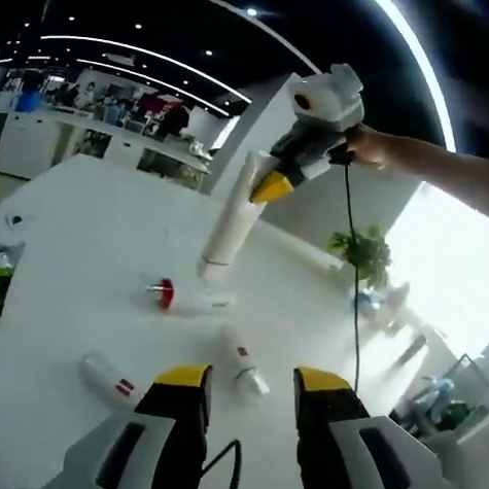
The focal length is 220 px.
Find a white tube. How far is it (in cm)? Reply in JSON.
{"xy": [239, 215], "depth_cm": 25.0}
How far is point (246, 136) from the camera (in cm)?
228.6
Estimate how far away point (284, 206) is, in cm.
325.8
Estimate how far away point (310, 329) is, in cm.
50.9
